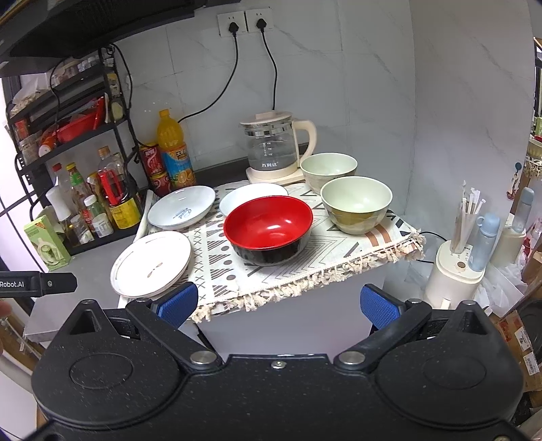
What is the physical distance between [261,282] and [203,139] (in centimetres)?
52.9

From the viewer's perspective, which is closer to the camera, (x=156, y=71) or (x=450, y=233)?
(x=156, y=71)

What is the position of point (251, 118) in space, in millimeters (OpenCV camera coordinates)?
(-75, -294, 662)

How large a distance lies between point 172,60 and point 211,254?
0.575 meters

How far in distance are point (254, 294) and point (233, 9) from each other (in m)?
0.779

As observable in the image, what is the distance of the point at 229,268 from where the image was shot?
0.466 meters

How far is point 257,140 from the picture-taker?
64.0 centimetres

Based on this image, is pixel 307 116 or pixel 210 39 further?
pixel 307 116

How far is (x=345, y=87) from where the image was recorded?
2.600 feet

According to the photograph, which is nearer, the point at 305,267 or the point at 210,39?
the point at 305,267

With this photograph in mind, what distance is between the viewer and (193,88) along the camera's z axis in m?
0.651

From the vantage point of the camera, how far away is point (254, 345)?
22.38 inches

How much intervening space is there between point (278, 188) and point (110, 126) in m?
0.463

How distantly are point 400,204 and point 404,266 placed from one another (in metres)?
0.356

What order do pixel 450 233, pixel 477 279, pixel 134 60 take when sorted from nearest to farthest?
1. pixel 134 60
2. pixel 477 279
3. pixel 450 233

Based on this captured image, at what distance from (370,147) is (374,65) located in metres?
0.342

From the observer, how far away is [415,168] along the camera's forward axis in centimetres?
106.2

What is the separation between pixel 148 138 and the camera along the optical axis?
2.244 ft

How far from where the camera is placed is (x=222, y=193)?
0.711 m

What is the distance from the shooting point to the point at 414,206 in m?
1.151

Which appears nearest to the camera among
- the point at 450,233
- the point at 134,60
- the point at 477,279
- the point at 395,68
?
the point at 134,60

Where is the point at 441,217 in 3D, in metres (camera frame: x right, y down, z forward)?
(0.745, -0.029, 0.976)

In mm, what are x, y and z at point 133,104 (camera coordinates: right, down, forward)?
(-436, -359, 611)
